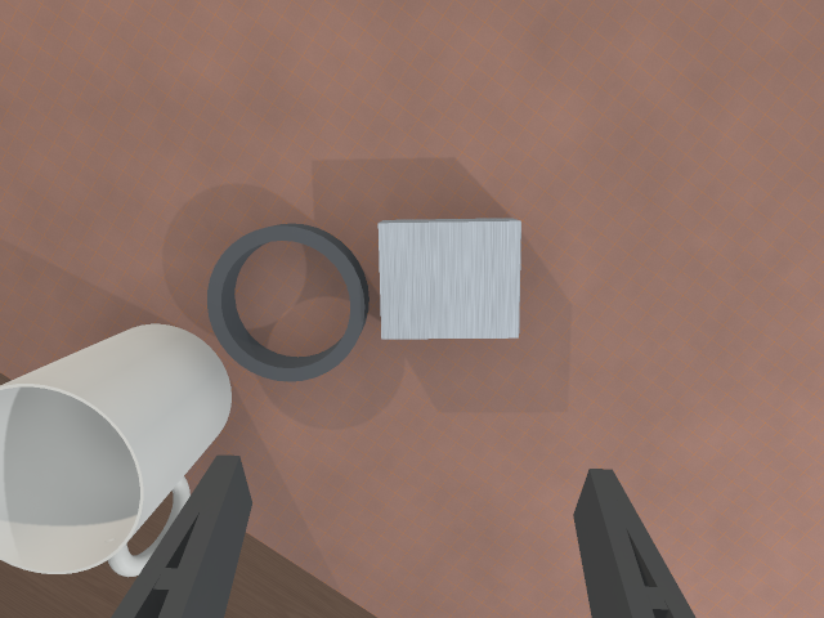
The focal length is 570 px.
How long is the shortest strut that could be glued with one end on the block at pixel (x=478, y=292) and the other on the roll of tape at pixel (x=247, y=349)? 1.0 cm
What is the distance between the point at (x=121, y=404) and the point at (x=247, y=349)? 9.2 cm
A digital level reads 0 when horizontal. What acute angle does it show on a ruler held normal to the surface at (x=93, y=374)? 0 deg
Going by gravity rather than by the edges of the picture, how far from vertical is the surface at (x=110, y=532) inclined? 0 deg
